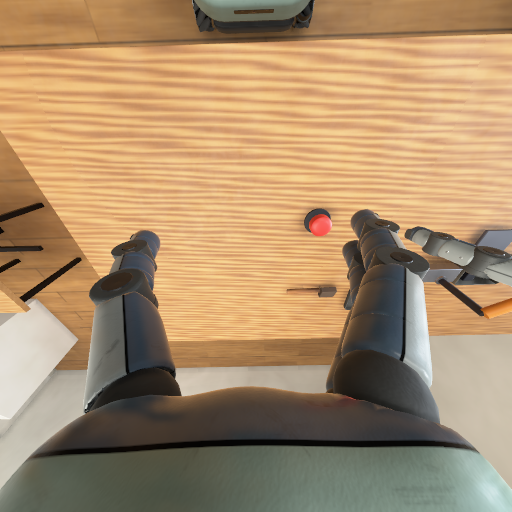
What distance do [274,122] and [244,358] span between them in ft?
8.645

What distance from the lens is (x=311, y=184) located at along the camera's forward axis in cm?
42.7

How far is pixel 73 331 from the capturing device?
2039 mm

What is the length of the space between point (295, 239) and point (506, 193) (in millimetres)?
521

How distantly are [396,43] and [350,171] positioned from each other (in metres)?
0.198

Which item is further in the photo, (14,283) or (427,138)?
(14,283)

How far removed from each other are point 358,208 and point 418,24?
1.053 meters

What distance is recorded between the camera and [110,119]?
0.355m

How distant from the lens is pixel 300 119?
35.8 cm

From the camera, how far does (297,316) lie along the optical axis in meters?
0.706

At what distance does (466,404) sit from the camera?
4.327 feet

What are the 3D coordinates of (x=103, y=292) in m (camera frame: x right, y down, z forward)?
(-0.061, 0.015, 0.072)

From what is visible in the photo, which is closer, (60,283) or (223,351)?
(60,283)

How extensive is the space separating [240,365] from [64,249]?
2.327 metres

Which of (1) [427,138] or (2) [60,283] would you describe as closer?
(1) [427,138]

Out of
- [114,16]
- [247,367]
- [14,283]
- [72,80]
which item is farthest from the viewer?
[247,367]

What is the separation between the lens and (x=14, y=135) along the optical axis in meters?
0.369

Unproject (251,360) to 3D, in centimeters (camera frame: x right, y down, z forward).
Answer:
(-6.1, 142.2, 244.2)

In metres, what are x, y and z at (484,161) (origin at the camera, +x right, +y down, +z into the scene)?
(0.512, -0.212, 0.403)

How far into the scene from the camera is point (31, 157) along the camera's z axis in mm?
391

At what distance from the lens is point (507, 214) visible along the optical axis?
0.474 m

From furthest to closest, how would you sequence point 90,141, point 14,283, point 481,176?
point 14,283 > point 481,176 > point 90,141

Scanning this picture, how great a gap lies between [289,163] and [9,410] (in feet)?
9.454
